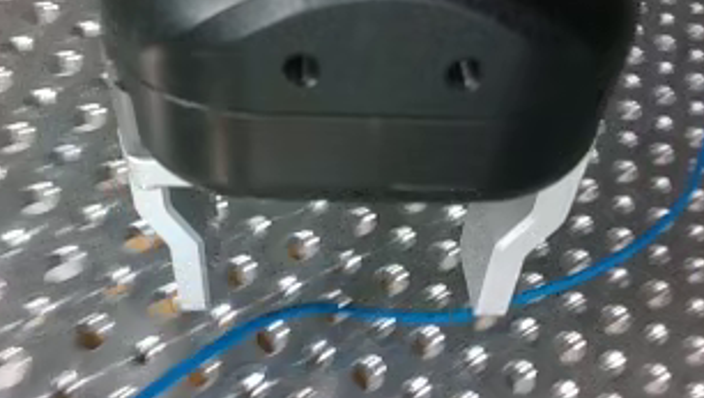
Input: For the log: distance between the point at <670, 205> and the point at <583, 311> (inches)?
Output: 2.1 inches or so.
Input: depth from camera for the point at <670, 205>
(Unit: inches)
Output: It's about 9.4 inches away.
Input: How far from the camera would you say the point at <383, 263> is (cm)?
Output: Estimated at 20.3 centimetres.
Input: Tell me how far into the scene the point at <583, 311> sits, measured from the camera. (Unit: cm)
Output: The camera is 21.4 centimetres from the point at <583, 311>.
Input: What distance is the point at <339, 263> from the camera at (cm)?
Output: Roughly 19.9 centimetres.
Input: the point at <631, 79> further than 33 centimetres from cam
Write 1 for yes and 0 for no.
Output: 0
